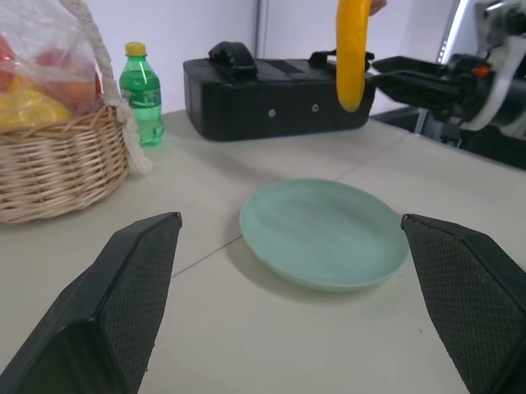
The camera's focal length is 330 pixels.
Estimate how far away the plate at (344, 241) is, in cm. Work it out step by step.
Real span ~ 18.3 cm
Opposite edges: (243, 209), (404, 260)
Apparent span = sqrt((404 - 243)**2 + (260 - 209)**2) = 169 px
Distance = focal length * real span / apparent span = 330 * 18.3 / 169 = 35.7 cm
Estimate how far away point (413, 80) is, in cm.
30.3
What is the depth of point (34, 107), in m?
0.319
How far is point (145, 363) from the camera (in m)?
0.074
